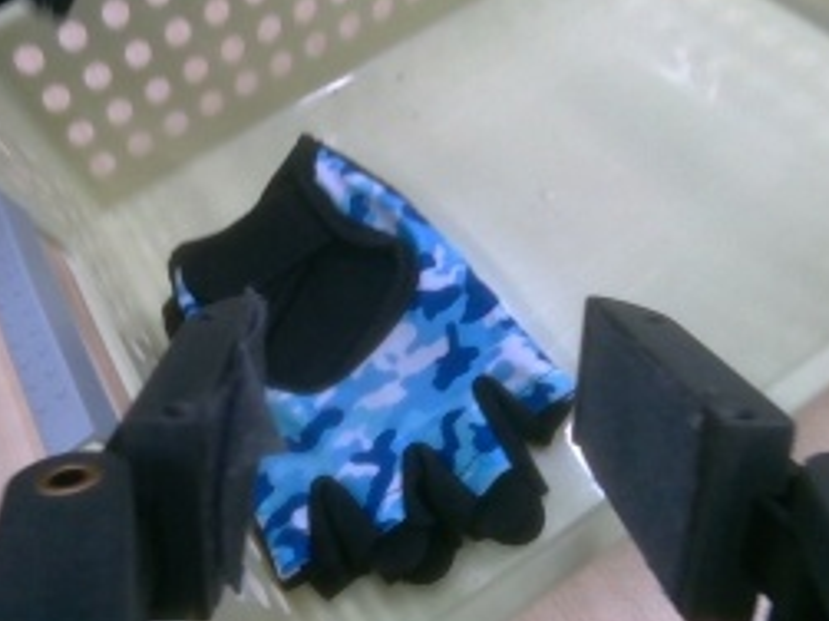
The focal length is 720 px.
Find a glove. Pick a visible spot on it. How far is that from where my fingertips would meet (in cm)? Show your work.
Where the fingertips would meet: pixel (412, 342), depth ~ 11.2 cm
Glove: pixel (417, 391), depth ~ 19.2 cm
Forward = object depth - fingertip depth = 19.2 - 11.2 = 8.0 cm
Right of the fingertips ~ 0.8 cm
Down from the fingertips ~ 1.8 cm
Total distance = sqrt(forward**2 + right**2 + down**2) = sqrt(8.0**2 + 0.8**2 + 1.8**2) = 8.2 cm
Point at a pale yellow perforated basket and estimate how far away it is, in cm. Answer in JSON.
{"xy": [705, 104], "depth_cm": 25.1}
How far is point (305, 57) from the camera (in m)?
0.274
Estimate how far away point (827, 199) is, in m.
0.225
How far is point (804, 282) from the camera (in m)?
0.213
